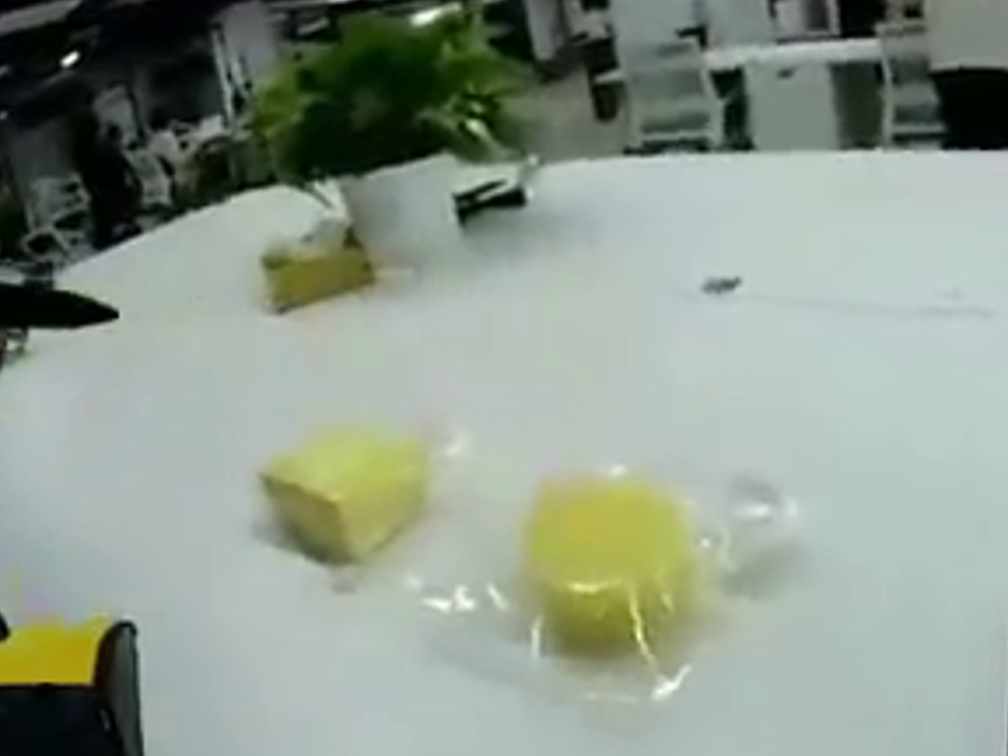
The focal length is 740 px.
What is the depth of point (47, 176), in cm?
453.1
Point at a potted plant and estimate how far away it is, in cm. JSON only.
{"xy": [376, 110], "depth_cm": 82.3}
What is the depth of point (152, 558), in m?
0.40
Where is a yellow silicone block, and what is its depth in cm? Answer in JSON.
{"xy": [344, 491], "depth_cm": 37.3}
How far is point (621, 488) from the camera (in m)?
0.33
